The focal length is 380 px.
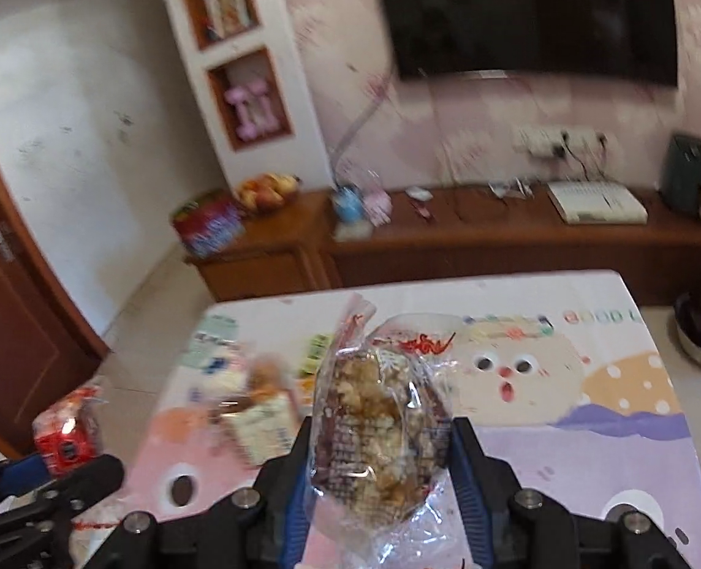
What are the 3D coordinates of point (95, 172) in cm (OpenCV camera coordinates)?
(-158.3, -73.9, 186.3)

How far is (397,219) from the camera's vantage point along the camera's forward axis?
1350 mm

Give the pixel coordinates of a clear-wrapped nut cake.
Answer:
(378, 429)

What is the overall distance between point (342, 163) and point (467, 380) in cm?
131.7

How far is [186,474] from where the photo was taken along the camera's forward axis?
1.224 feet

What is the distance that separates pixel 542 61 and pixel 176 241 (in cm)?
253.9

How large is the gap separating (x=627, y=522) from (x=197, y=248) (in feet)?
4.422

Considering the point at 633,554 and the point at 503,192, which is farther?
the point at 503,192

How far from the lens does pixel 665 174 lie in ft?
3.456

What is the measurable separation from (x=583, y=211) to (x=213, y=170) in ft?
9.235

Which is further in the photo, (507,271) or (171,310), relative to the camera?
(171,310)

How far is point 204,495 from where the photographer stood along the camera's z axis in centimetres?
34.6

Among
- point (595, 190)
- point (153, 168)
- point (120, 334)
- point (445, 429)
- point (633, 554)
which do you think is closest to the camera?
point (633, 554)

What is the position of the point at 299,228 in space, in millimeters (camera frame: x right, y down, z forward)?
(-169, -189, 1234)

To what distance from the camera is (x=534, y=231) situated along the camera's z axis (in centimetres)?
109.8

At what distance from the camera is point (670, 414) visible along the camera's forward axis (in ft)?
0.865

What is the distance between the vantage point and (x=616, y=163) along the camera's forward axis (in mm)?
1192

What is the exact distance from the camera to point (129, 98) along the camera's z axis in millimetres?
2034
